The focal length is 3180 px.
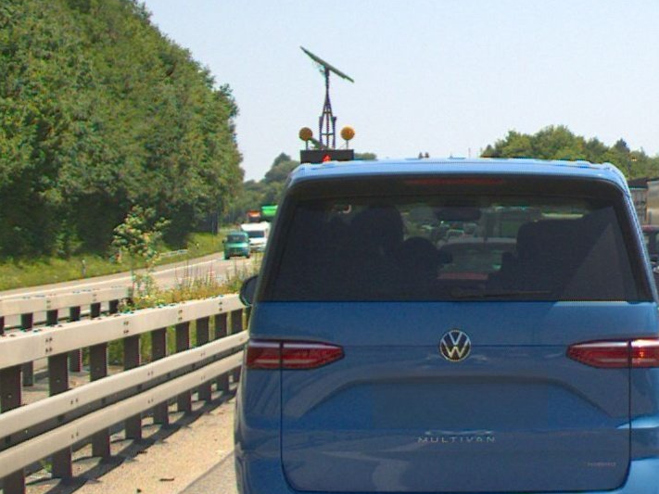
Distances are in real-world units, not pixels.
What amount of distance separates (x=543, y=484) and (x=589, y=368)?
1.63 feet

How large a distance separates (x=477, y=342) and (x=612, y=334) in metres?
0.55

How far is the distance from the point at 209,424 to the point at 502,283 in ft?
43.4

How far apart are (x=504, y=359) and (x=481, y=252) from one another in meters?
0.50

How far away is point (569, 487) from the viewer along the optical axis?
502 inches

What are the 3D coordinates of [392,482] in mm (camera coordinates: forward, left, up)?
(12790, -252, -942)

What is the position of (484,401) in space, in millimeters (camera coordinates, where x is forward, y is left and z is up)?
(12790, -622, -619)

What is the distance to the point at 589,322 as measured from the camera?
12767mm

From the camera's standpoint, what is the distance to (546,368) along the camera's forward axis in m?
12.8

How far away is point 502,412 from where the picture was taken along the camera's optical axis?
1278cm

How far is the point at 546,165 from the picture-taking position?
13090 millimetres

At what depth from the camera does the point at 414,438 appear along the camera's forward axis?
12774mm

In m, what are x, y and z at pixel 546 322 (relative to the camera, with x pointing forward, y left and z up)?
(12.78, -0.87, -0.30)

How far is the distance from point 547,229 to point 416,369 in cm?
77

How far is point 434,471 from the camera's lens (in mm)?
12807

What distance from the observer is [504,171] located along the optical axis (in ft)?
43.1

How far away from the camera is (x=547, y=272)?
1297 cm
